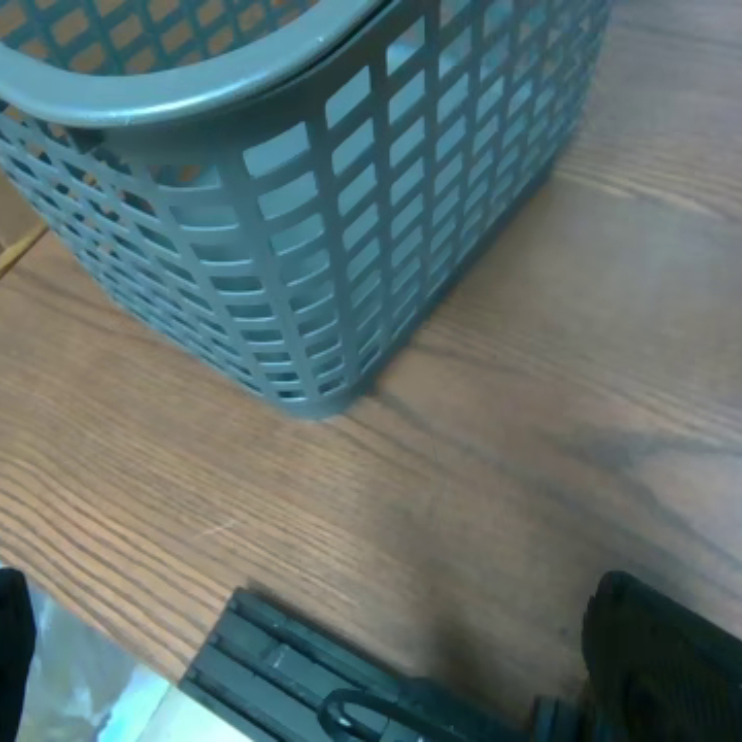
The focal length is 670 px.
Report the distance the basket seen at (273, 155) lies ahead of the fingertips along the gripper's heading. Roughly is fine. About 17 cm.
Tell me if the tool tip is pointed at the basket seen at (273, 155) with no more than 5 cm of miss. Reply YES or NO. YES
